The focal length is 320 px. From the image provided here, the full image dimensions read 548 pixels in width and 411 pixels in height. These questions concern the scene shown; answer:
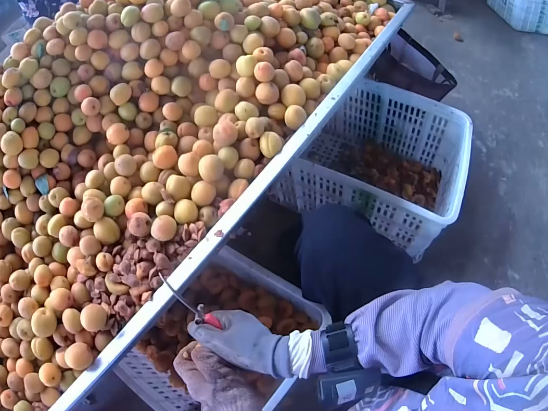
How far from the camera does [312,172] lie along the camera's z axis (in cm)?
77.4

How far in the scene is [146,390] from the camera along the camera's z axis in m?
0.544

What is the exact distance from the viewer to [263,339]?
1.174 ft

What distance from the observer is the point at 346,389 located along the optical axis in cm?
29.3

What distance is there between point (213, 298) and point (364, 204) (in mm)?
431

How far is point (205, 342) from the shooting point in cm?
34.9

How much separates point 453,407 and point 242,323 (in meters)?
0.266

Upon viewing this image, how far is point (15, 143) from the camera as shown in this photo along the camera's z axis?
46.1 cm

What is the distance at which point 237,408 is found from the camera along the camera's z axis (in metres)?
0.321

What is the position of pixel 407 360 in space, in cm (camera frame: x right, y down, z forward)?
(15.1, 16.3, 29.6)

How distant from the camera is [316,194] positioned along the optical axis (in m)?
0.838

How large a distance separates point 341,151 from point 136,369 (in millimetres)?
912

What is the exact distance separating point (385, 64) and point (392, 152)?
284 mm

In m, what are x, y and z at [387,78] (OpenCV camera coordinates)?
(0.360, -0.379, 0.880)

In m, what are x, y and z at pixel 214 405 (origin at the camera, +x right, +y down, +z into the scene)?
(-0.061, 0.240, 0.325)

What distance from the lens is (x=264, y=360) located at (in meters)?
0.330
